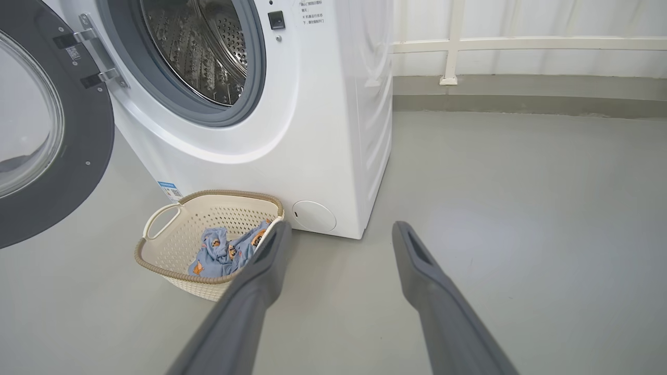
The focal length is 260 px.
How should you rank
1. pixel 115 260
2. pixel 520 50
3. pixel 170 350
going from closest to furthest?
pixel 170 350 < pixel 115 260 < pixel 520 50

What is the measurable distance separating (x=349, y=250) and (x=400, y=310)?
17.0 cm

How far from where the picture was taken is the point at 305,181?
51.9cm

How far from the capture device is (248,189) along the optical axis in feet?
1.965

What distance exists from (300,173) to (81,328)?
59.1cm

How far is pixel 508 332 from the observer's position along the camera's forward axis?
0.418 m

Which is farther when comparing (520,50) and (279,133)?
(520,50)

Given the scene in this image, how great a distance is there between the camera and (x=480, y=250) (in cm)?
54.5

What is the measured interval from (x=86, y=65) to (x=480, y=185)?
92.0 centimetres

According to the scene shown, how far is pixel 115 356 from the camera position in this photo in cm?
47.9

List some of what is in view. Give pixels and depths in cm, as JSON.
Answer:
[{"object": "floor", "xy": [520, 208], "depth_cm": 61.6}]

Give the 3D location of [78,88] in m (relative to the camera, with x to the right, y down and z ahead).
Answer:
(-0.467, -0.184, 0.452)

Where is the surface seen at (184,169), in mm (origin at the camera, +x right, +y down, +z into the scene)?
(-362, -45, 630)

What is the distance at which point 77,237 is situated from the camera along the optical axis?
0.782 meters

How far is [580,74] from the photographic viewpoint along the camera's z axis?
3.257ft

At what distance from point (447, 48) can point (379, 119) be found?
0.664 m

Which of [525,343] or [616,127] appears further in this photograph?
[616,127]

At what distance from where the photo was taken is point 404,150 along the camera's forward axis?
881mm
